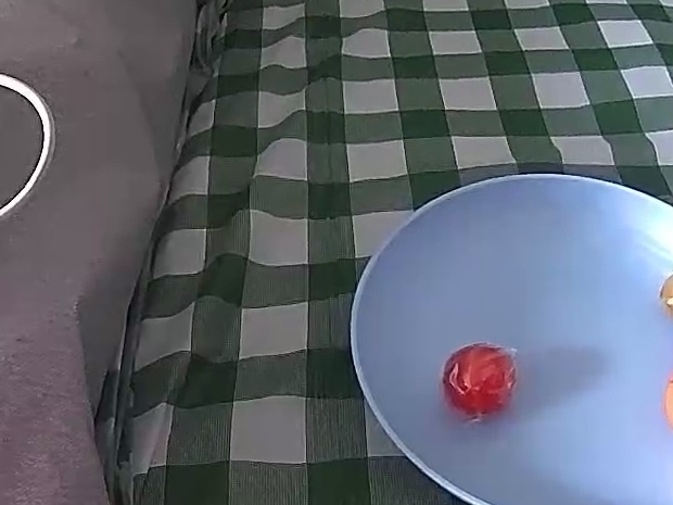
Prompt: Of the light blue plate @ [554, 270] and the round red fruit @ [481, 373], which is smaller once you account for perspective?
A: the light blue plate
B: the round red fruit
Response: B: the round red fruit

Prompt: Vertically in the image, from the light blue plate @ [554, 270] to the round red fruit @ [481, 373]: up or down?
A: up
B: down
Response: B: down

